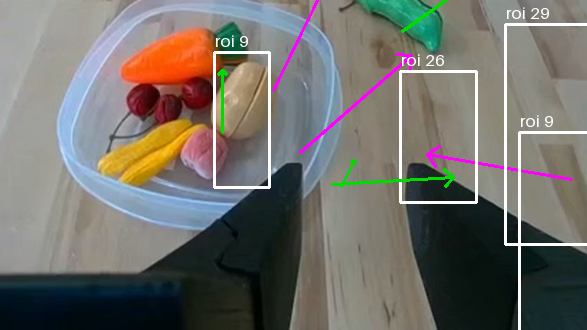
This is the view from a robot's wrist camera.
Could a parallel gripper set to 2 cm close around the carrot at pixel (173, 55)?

no

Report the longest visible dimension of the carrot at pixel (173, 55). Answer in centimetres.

9 cm

